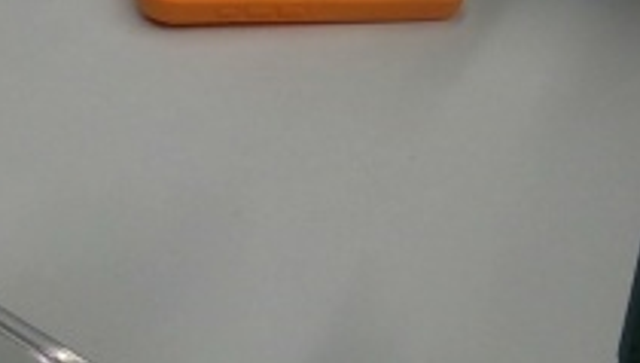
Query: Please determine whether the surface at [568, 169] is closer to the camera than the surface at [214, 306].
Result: no
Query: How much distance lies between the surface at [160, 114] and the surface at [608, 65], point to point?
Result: around 8.3in
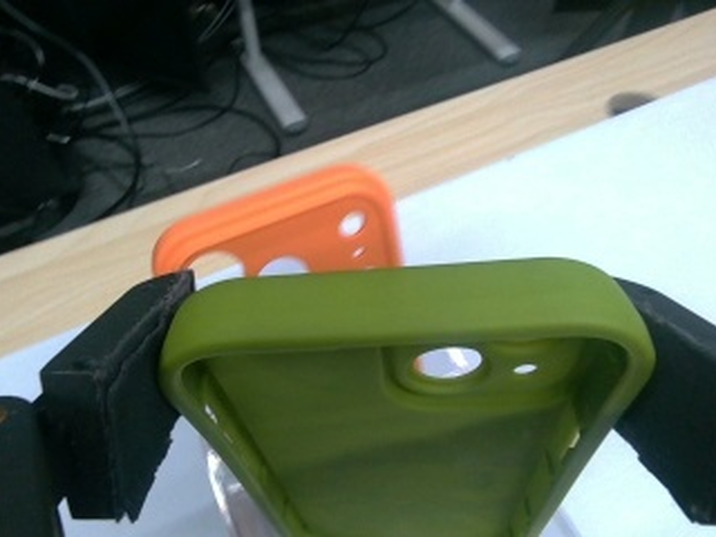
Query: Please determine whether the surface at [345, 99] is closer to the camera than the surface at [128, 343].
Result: no
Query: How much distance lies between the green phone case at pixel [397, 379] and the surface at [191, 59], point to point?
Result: around 56.0in
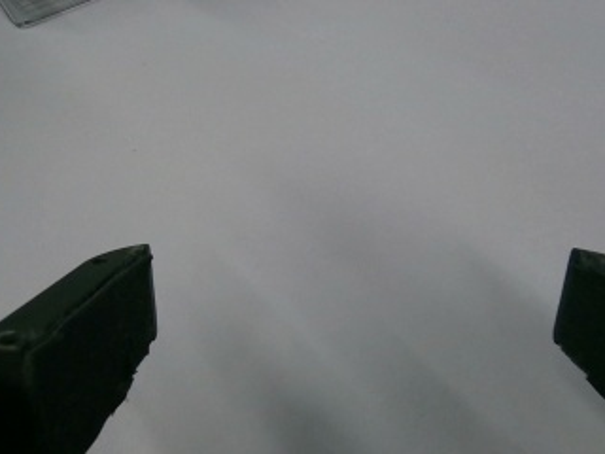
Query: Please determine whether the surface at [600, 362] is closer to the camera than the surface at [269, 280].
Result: yes
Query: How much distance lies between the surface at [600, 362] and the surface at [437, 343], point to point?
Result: around 2.3in
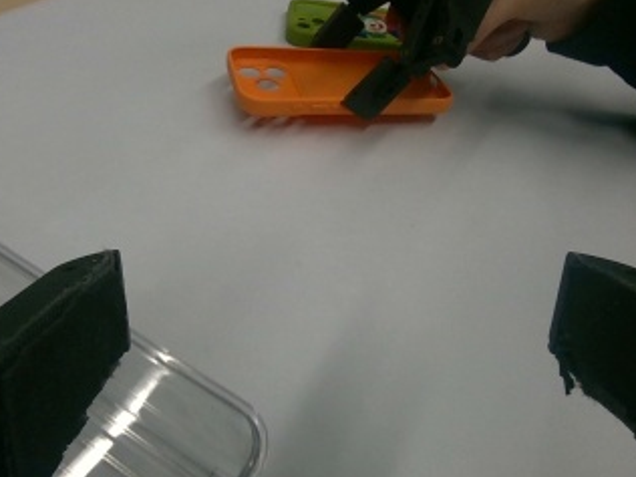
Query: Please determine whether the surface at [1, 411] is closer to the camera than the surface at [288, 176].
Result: yes
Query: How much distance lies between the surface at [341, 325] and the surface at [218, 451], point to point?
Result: around 3.0in
